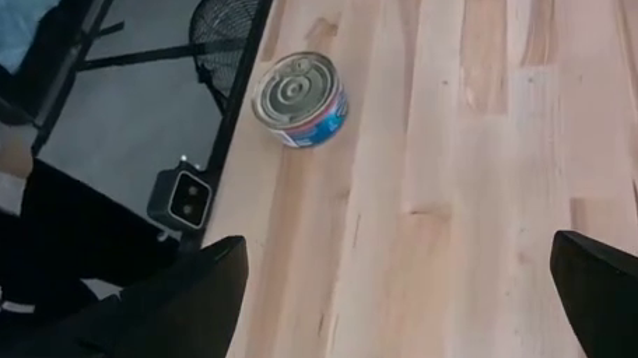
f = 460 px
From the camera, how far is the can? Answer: About 16.2 in.
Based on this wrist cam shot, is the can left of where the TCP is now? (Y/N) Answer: Y.
